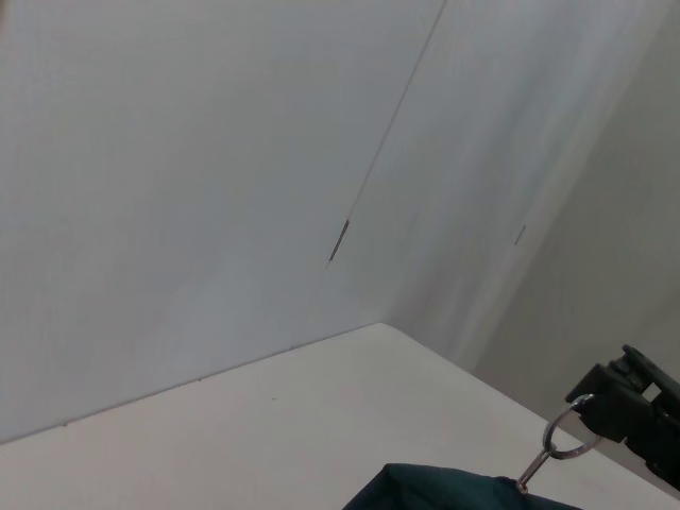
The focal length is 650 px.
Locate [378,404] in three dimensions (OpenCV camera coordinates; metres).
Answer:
(0.043, 0.140, 0.620)

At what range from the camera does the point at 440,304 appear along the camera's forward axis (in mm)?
1033

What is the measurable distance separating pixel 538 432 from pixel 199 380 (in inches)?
16.41

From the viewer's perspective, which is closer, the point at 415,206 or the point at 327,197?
the point at 327,197

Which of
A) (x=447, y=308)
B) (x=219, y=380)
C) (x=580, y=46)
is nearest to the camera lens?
(x=219, y=380)

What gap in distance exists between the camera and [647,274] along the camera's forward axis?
146.2cm

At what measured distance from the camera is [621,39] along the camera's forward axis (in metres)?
1.134

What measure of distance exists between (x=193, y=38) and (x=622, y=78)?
1.230 m

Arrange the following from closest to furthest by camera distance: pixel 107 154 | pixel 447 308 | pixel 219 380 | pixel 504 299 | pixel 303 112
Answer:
pixel 107 154
pixel 303 112
pixel 219 380
pixel 447 308
pixel 504 299

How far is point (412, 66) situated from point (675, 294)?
45.11 inches

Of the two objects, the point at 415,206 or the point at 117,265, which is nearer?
the point at 117,265

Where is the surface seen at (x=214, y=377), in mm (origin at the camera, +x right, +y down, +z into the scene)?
(-98, 99, 535)

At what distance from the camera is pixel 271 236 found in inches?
19.74

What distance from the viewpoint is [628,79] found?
141.5cm

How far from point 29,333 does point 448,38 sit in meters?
0.422

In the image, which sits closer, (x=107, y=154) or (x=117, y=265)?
(x=107, y=154)

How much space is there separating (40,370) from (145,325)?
74 mm

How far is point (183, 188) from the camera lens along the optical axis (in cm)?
38.8

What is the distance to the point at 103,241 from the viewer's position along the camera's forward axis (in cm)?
35.7

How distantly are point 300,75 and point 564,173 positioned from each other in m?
1.045

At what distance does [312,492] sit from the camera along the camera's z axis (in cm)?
45.0

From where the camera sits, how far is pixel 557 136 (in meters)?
1.104

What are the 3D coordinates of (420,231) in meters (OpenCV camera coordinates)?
(0.104, -0.033, 0.775)
